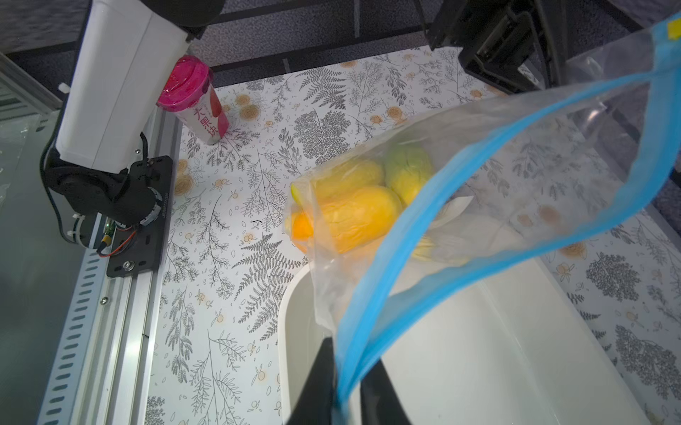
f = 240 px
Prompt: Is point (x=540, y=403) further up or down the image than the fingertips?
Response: Down.

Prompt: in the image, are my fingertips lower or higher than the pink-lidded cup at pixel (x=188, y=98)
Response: Lower.

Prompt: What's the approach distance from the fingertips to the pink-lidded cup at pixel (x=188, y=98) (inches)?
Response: ~12.7 inches.

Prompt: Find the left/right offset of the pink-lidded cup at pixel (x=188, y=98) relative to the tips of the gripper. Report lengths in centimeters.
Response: 23.5 centimeters left.

